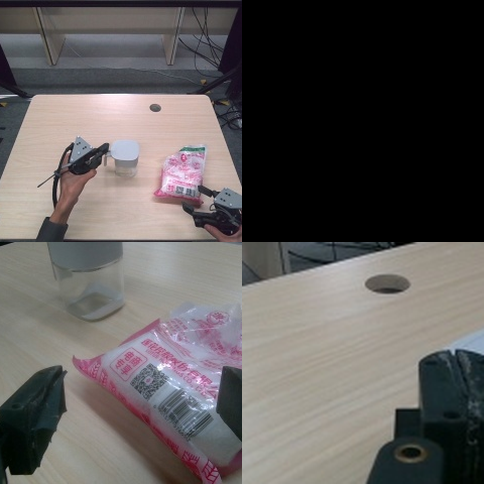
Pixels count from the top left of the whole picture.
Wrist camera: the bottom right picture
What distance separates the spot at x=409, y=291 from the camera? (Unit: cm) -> Approximately 44.8cm.
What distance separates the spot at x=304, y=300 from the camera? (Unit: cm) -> Approximately 43.5cm.
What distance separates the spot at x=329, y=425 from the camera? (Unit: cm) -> Approximately 28.8cm.
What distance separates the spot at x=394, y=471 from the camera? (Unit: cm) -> Approximately 6.8cm.
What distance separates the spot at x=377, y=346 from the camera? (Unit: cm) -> Approximately 36.3cm.
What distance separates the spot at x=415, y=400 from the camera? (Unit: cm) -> Approximately 30.4cm.
